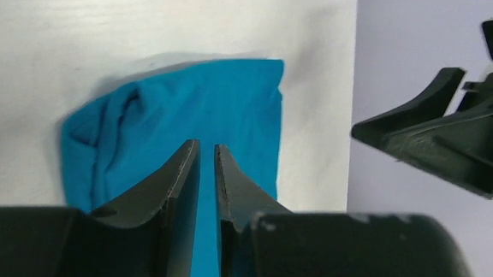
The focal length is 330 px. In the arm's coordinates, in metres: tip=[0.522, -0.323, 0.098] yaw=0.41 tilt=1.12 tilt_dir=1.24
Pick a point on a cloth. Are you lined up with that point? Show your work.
Cloth: at (127, 132)
Spot straight below the gripper: (117, 129)
Gap right in the picture ≈ 0.004 m
Gap up in the picture ≈ -0.003 m
Picture right, in the arm's axes = (cos(yaw), sin(yaw)) = (cos(0.41), sin(0.41)) = (0.917, 0.399)
Picture up, in the arm's axes = (-sin(yaw), cos(yaw)) = (-0.399, 0.917)
Move = gap right × picture right + gap up × picture up = 0.004 × (0.917, 0.399) + (-0.003) × (-0.399, 0.917) = (0.005, -0.001) m
New position = tip + move = (0.522, -0.323) + (0.005, -0.001) = (0.527, -0.324) m
Length of the move = √(0.005² + (-0.001)²) = 0.005 m
Lined up (within 0.02 m)? 0.005 < 0.02, so yes
